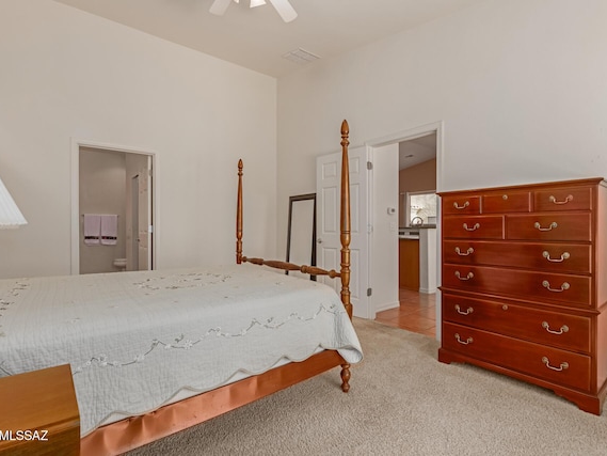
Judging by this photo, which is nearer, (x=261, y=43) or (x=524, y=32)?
(x=524, y=32)

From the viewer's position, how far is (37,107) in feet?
10.8

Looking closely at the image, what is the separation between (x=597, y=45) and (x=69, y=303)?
148 inches

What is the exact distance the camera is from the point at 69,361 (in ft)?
4.02

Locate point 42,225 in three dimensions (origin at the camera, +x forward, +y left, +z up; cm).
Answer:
(332, 260, 2)

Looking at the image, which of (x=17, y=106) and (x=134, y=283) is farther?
(x=17, y=106)

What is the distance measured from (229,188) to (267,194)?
2.12ft

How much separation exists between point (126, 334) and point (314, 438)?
112 cm

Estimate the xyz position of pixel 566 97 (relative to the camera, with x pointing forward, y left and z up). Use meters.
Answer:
(2.63, -2.01, 0.99)

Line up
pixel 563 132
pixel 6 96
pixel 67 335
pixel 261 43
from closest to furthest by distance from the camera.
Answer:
1. pixel 67 335
2. pixel 563 132
3. pixel 6 96
4. pixel 261 43

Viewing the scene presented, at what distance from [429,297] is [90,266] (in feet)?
19.3

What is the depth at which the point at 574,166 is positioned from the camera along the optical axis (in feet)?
8.48

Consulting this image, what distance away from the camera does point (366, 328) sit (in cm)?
373

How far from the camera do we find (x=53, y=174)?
3388mm

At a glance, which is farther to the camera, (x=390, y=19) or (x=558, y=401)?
(x=390, y=19)

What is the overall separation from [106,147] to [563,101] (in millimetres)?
4327

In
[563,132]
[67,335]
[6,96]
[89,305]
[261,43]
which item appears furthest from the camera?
[261,43]

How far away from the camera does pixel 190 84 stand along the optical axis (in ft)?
14.1

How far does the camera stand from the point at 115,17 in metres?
3.62

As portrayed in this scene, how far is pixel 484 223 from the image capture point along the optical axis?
2572 millimetres

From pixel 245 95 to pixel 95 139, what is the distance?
6.96ft

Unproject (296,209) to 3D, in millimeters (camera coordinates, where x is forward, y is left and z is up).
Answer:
(4979, 115, 266)

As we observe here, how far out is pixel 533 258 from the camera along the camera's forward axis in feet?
7.64
